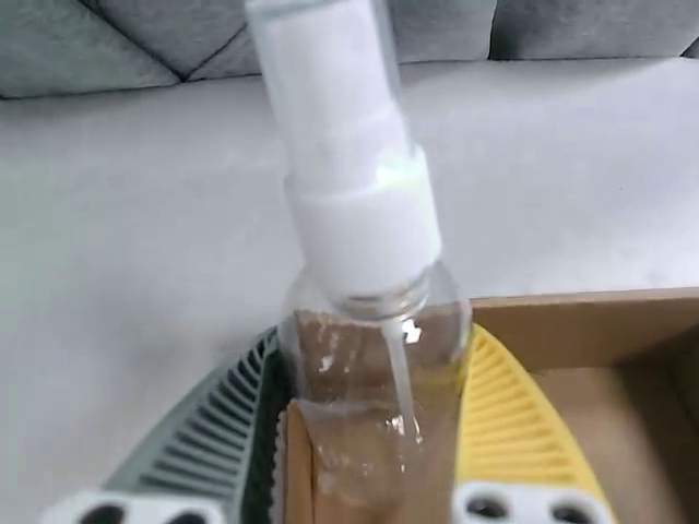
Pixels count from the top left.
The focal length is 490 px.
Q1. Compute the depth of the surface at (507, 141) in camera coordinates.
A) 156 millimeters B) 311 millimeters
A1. B) 311 millimeters

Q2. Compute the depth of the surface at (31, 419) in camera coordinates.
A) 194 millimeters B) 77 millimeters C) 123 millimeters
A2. A) 194 millimeters

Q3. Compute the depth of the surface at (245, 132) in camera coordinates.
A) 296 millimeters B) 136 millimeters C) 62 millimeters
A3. A) 296 millimeters

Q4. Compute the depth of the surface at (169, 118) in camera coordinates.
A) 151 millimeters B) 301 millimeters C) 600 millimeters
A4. B) 301 millimeters

